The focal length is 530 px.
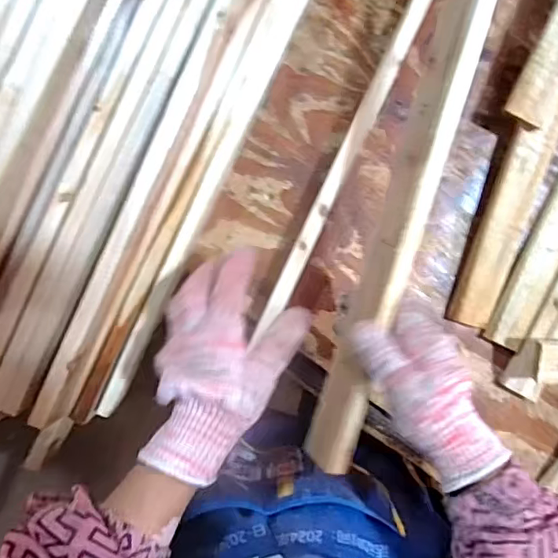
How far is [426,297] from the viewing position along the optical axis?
0.535 meters

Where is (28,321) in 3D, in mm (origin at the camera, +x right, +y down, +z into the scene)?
(-210, 36, 474)

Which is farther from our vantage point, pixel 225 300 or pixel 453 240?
pixel 453 240

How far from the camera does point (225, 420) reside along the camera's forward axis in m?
0.378

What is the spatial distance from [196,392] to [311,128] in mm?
287

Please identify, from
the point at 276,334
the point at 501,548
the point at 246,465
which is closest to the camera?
the point at 501,548

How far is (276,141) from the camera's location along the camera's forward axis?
52.9 centimetres

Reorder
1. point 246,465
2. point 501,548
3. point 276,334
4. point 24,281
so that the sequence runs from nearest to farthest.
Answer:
point 501,548 < point 276,334 < point 24,281 < point 246,465

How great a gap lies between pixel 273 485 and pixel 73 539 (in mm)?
194

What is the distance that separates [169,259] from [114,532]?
0.782ft

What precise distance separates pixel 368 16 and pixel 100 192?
0.308 metres

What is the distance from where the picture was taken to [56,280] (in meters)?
0.469

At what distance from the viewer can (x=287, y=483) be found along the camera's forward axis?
1.564ft

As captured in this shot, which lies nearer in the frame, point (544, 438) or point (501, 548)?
point (501, 548)

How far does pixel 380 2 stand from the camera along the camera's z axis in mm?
512

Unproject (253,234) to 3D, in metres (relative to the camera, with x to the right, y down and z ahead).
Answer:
(-0.023, -0.045, 0.537)

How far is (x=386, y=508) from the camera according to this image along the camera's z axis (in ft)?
1.590

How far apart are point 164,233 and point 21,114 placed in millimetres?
149

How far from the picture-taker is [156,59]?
451 millimetres

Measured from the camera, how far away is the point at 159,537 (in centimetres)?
36.3

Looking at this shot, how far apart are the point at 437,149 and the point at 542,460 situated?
0.368m

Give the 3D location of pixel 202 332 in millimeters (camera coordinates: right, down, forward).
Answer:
(-54, 39, 397)

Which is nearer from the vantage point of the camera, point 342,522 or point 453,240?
point 342,522
